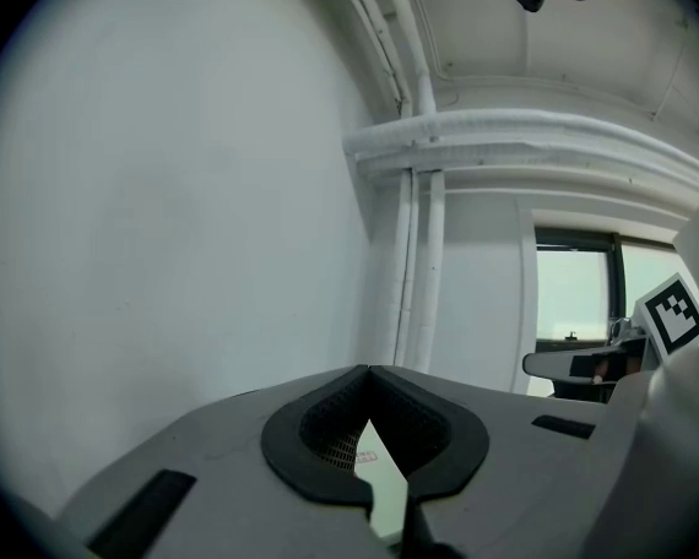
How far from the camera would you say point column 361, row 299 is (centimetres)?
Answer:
About 127.1 cm
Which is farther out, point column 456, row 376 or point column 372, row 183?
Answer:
Point column 372, row 183
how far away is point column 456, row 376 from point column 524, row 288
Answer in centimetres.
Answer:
About 66.2 cm
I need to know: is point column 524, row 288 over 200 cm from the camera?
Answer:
No
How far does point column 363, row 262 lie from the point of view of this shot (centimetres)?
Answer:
About 126.2 cm
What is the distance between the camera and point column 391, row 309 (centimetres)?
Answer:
About 96.6 cm
